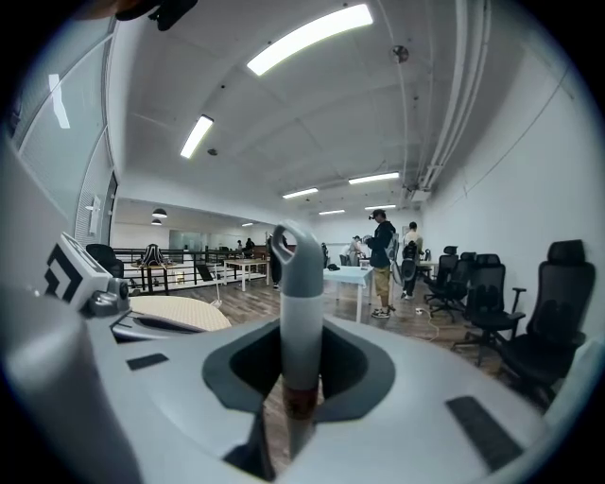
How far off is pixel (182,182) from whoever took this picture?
It's roughly 2.79 m from the lens.
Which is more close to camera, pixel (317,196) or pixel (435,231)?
Pixel (435,231) is in front.
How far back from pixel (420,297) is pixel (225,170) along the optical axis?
by 1.06 m
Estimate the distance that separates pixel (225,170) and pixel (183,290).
The distance is about 3.55 m.
